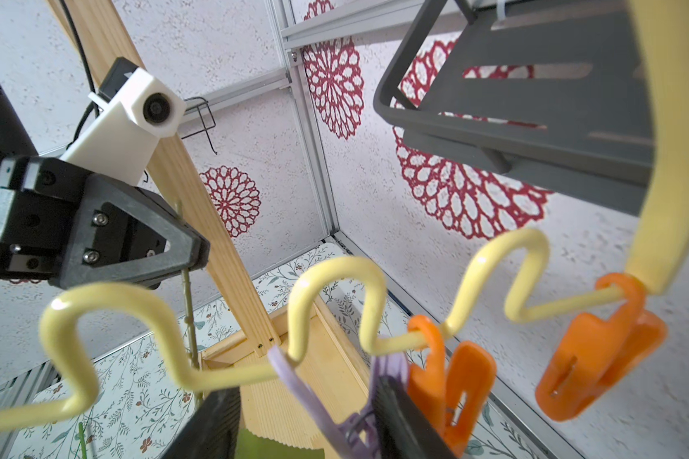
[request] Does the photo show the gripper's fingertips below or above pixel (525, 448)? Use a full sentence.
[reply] The gripper's fingertips appear above pixel (525, 448) in the photo.
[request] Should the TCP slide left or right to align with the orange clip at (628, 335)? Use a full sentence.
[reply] The orange clip at (628, 335) lies to the gripper's right.
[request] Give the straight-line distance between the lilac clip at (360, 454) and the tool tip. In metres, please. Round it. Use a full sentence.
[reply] The separation between the fingertips and the lilac clip at (360, 454) measures 0.02 metres.
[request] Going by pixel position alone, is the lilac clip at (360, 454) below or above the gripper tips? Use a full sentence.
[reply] In the photo, the lilac clip at (360, 454) is below the gripper tips.
